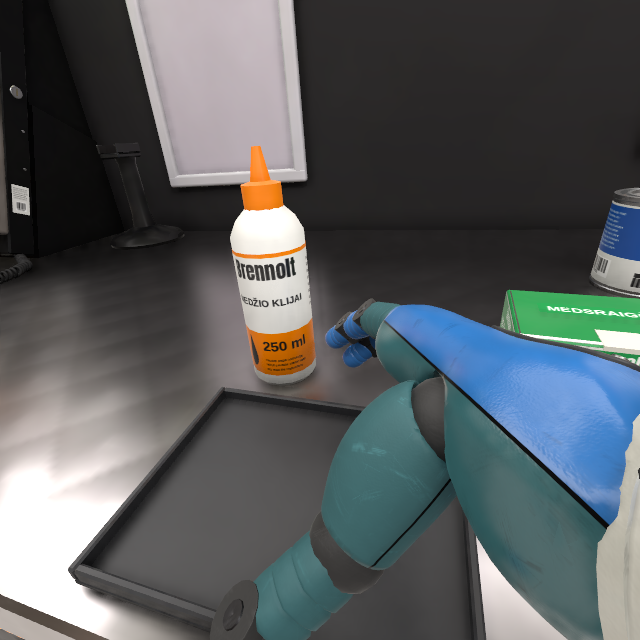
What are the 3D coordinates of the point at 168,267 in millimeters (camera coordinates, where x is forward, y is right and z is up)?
(588, -256, 89)

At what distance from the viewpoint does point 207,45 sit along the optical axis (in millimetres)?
653

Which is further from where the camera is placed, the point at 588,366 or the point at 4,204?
the point at 4,204

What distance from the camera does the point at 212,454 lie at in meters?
0.213

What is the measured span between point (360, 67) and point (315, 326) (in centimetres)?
51.6

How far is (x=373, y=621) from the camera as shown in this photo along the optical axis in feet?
0.438

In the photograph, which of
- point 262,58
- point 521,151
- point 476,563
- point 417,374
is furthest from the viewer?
point 262,58

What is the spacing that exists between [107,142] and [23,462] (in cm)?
83.1

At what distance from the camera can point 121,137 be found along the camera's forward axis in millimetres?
794

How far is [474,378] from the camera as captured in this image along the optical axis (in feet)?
0.238

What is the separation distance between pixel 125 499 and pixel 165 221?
2.628 feet

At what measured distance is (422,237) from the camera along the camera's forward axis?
0.647 m

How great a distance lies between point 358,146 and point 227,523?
666 millimetres

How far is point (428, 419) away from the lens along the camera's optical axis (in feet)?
0.261

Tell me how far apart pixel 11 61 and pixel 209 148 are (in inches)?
14.38

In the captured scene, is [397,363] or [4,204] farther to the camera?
[4,204]

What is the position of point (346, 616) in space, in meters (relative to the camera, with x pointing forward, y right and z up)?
(0.135, 0.010, -0.116)

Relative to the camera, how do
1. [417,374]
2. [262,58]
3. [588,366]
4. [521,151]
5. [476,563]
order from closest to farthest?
[588,366], [417,374], [476,563], [521,151], [262,58]

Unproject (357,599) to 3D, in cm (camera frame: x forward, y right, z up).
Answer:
(14.0, 1.5, -11.3)

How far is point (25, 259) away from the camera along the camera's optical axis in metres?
0.640

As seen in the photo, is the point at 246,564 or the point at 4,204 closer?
the point at 246,564

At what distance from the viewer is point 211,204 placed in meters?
0.806

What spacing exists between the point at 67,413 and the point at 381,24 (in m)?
0.701
